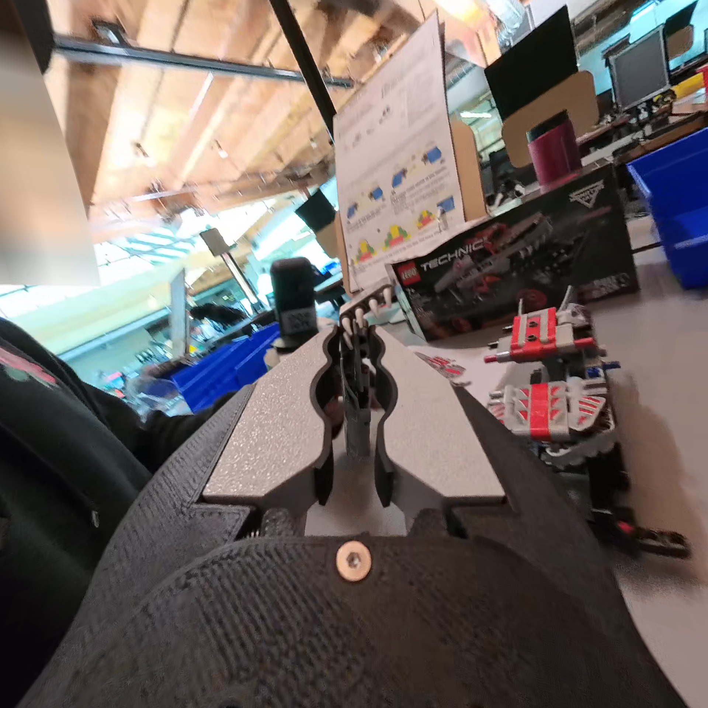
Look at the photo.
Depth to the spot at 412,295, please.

It's about 18.3 inches away.

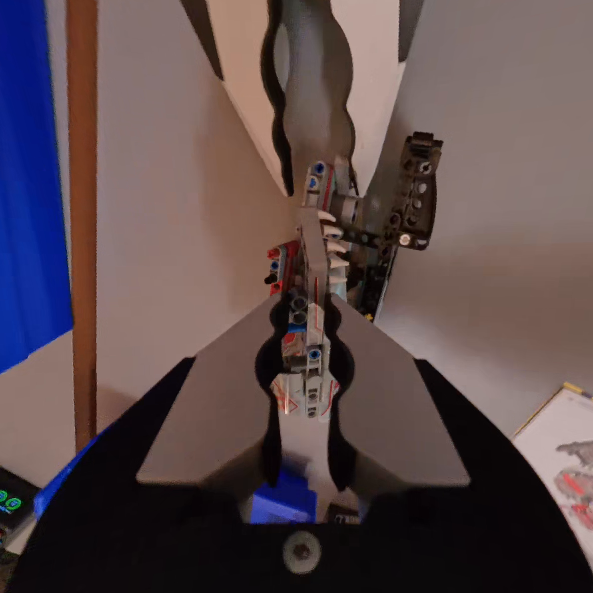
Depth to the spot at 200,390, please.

It's about 3.3 inches away.

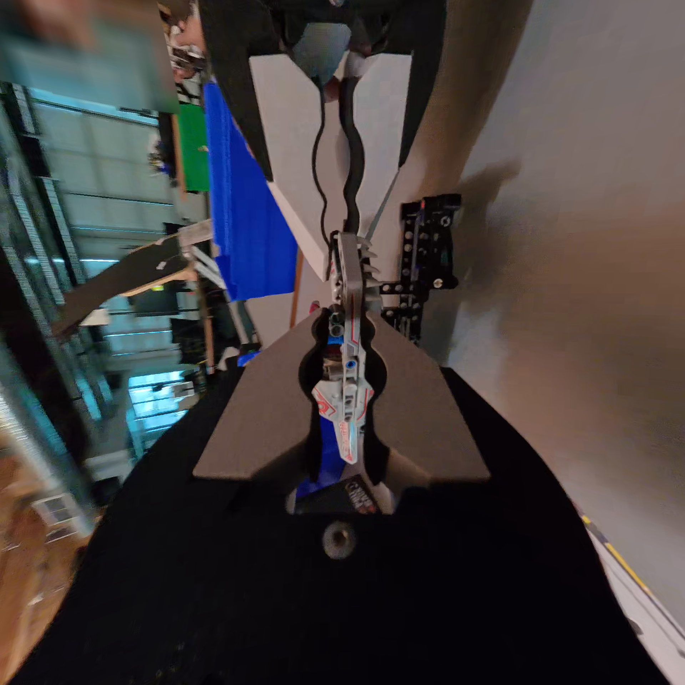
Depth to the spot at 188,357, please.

It's about 167.3 inches away.

